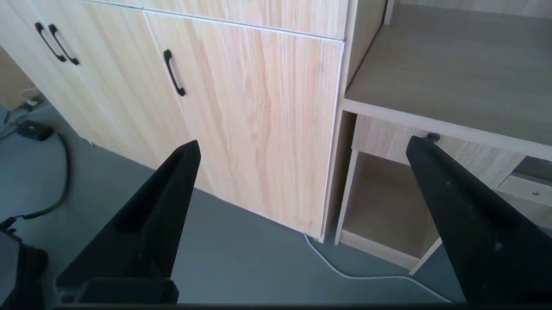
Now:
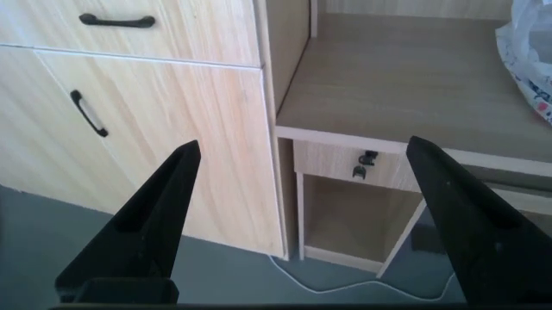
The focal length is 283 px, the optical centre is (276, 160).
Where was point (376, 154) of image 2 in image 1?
[438, 137]
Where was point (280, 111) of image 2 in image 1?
[350, 87]
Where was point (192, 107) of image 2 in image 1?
[269, 74]
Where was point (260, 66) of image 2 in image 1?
[342, 39]
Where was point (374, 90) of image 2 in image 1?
[444, 78]
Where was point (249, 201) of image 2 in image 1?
[300, 174]
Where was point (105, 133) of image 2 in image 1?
[183, 93]
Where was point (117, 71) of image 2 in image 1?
[210, 34]
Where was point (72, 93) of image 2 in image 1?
[165, 52]
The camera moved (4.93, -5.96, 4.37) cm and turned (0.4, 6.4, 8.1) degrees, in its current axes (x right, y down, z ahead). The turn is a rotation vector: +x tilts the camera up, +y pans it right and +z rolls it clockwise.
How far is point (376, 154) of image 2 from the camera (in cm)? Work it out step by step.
In image 1: (438, 137)
Lens distortion: small
With the camera's turn undone = (438, 137) rotated by (-0.4, -6.4, -8.1) degrees = (394, 121)
Disparity in y = 121 - 154 = -33 px
Pixels from centre = 121 - 160 = -39 px
Depth = (focal length · move down - pixels from centre · move ahead) / disparity = (283 · (-5.96) - (-39) · 4.37) / (-33) = (-1686.68 - (-170.43)) / (-33) = -1516.25 / (-33) = 45.9 cm
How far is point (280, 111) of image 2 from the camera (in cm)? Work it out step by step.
In image 1: (350, 87)
Lens distortion: small
With the camera's turn undone = (350, 87) rotated by (-0.4, -6.4, -8.1) degrees = (307, 83)
Disparity in y = 83 - 111 = -28 px
Pixels from centre = 83 - 160 = -77 px
Depth = (focal length · move down - pixels from centre · move ahead) / disparity = (283 · (-5.96) - (-77) · 4.37) / (-28) = (-1686.68 - (-336.49)) / (-28) = -1350.19 / (-28) = 48.2 cm
